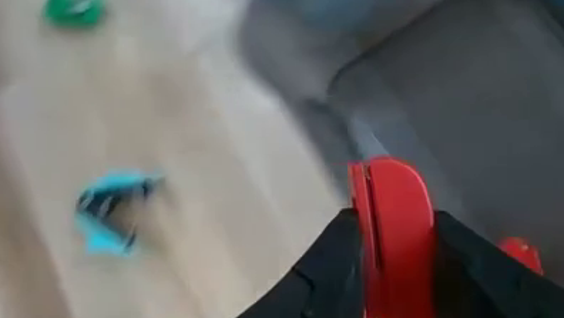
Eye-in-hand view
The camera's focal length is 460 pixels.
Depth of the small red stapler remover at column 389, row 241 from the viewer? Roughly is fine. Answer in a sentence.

It's roughly 9 cm from the lens.

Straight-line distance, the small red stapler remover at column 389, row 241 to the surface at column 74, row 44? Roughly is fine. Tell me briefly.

Straight line: 30 cm.

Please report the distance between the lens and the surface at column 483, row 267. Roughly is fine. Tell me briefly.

7 cm.

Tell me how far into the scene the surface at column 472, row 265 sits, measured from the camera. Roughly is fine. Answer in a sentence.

It's about 7 cm away.

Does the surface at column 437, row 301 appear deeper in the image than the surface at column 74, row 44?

No.

